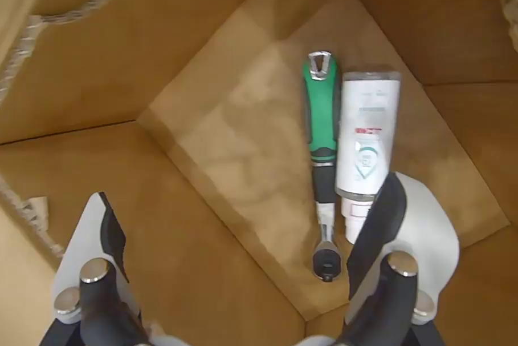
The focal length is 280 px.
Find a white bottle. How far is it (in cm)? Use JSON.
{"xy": [367, 137], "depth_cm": 20.3}
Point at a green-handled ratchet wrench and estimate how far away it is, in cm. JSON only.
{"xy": [321, 132], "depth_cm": 22.2}
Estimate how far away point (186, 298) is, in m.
0.195
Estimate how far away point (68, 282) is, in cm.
8.0
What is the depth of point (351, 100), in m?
0.204
